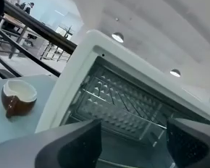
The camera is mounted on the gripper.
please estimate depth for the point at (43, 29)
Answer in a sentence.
In camera coordinates, the point at (43, 29) has a depth of 0.69 metres.
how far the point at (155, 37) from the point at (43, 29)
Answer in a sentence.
The real-world distance between the point at (155, 37) and the point at (43, 29) is approximately 4.53 metres.
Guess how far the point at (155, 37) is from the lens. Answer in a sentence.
The camera depth at the point at (155, 37) is 4.06 metres.
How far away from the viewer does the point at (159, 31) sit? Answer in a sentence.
Relative to the camera, the point at (159, 31) sits at a depth of 3.57 metres.
